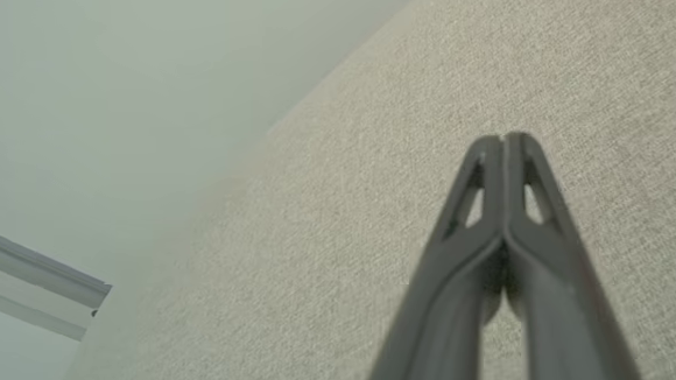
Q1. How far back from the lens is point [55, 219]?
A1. about 46.5 inches

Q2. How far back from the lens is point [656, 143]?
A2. about 7.6 inches

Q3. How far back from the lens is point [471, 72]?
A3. about 12.4 inches

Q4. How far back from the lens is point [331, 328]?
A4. about 11.9 inches

